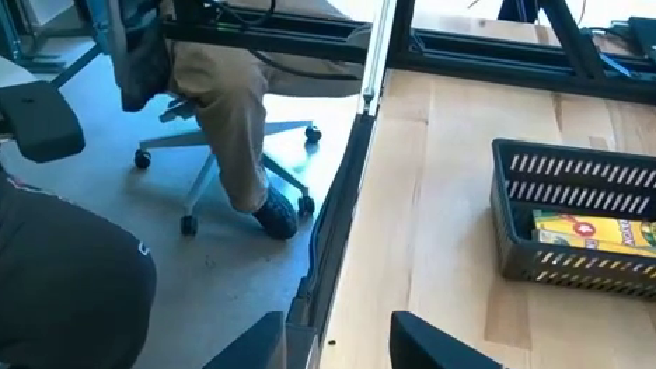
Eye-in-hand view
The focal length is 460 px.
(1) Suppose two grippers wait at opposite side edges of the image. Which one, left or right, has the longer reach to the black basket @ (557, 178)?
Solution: left
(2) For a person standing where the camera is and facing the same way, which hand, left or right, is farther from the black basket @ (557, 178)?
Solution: left
